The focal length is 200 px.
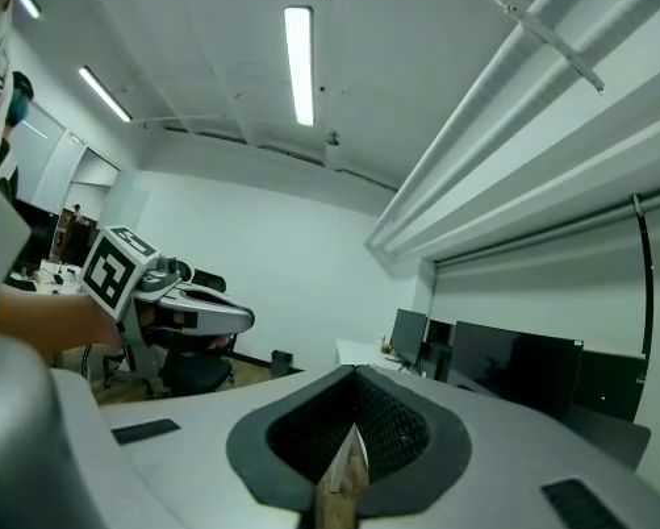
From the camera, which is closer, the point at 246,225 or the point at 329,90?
the point at 329,90

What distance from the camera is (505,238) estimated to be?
101.6 centimetres

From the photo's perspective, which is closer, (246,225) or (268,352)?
(268,352)

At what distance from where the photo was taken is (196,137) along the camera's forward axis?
308.6 cm

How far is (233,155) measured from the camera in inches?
120.97

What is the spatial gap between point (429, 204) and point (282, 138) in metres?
2.868

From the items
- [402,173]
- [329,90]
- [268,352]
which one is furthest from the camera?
[402,173]

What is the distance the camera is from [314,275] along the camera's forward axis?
280.4 cm

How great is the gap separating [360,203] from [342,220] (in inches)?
17.14

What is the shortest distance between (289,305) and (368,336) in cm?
119.2

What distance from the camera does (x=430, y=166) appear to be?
987 millimetres

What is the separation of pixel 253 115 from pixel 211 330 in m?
3.467

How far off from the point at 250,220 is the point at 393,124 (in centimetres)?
235.2

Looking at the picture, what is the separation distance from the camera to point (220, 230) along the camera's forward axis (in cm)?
282.0

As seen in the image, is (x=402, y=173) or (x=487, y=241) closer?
(x=487, y=241)

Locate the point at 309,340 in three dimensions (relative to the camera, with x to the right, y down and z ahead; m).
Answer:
(-0.294, 1.041, 2.654)

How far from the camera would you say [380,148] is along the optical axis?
254.8 centimetres

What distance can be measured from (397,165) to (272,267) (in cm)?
240.4

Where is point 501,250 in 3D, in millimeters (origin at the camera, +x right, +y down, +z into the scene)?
(1166, -102, 1073)

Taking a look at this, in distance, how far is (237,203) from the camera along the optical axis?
9.563 ft

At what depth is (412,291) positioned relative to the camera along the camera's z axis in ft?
6.608

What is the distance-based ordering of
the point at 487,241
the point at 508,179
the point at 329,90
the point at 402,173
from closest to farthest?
1. the point at 508,179
2. the point at 487,241
3. the point at 329,90
4. the point at 402,173

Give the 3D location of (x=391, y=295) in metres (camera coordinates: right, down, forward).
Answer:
(0.858, 0.437, 2.694)
